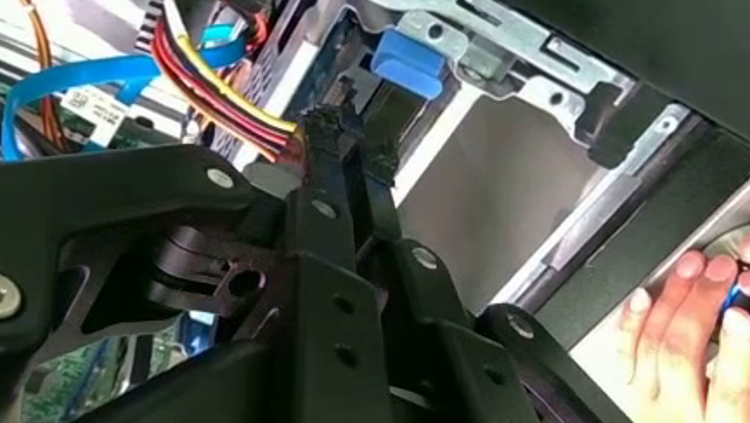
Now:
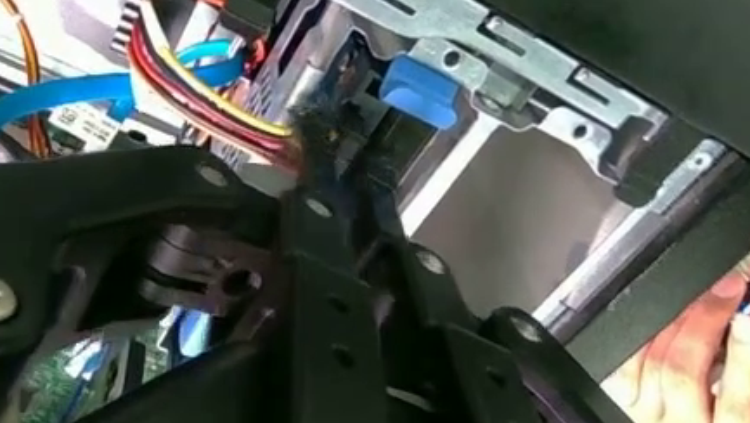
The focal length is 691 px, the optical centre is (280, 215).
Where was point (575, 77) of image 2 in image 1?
[548, 45]
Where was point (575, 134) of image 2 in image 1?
[552, 101]
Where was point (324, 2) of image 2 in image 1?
out of view
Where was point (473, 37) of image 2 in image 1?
[453, 9]
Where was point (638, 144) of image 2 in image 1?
[609, 109]
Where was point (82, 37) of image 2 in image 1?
[91, 27]
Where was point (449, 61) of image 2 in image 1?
[433, 34]
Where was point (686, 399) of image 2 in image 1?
[682, 380]
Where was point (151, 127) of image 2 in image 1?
[158, 113]
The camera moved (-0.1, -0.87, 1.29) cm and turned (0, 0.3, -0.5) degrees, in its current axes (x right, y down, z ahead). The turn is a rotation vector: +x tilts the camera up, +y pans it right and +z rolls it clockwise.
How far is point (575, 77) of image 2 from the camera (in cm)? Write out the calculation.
In image 1: (548, 45)
Lens distortion: small
Corrected for the turn = (548, 45) rotated by (0, -0.3, 0.5) degrees = (545, 48)
Shift in x = 545 - 575 = -30 px
Pixels from centre = 545 - 280 = 265 px
Depth = (focal length * move right - pixels from centre * move ahead) / shift = (691 * (-0.1) - 265 * 1.29) / (-30) = (-69.1 - 341.85) / (-30) = -410.95 / (-30) = 13.7 cm
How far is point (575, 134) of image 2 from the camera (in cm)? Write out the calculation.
In image 1: (552, 101)
Lens distortion: small
Corrected for the turn = (552, 101) rotated by (0, -0.3, 0.5) degrees = (549, 104)
Shift in y = 104 - 134 = -30 px
Pixels from centre = 104 - 215 = -111 px
Depth = (focal length * move down - pixels from centre * move ahead) / shift = (691 * (-0.87) - (-111) * 1.29) / (-30) = (-601.17 - (-143.19)) / (-30) = -457.98 / (-30) = 15.3 cm
